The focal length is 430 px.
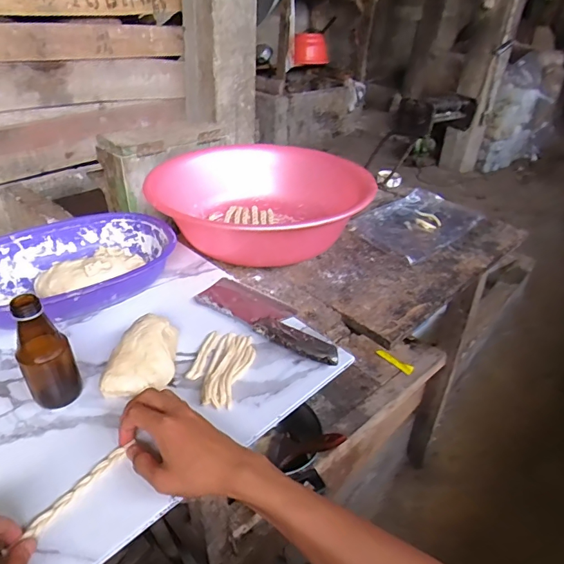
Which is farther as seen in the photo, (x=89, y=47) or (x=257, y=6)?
(x=257, y=6)

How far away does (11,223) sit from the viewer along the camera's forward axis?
1596 millimetres

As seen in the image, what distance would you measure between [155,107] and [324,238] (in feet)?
5.085

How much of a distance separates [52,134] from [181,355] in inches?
60.11

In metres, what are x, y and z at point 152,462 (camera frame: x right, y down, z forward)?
(-0.121, 0.169, 0.405)

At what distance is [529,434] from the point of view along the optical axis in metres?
1.560

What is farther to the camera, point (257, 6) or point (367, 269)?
point (257, 6)

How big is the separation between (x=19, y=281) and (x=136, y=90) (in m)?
1.549

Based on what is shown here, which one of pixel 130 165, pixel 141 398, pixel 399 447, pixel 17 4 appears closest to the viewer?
pixel 141 398

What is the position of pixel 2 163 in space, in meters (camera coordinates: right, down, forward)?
(-1.024, -0.435, 1.583)

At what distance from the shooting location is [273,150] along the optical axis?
3.166 feet

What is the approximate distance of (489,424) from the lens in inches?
63.30

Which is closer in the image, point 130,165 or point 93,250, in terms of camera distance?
point 93,250

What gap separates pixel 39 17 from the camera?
1534mm

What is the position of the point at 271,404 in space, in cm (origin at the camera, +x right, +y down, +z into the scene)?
(-1.2, 14.2, 50.3)

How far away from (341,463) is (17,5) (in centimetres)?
173.9

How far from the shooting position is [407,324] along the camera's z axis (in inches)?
25.66

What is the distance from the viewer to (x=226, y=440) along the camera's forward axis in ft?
1.383

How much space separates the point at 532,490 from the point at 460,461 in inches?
19.62

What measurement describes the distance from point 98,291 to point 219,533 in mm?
421

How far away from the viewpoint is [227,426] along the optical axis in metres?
0.474

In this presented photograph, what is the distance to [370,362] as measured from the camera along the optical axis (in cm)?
106.0

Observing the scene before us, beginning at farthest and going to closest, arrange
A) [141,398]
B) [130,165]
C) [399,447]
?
[399,447]
[130,165]
[141,398]
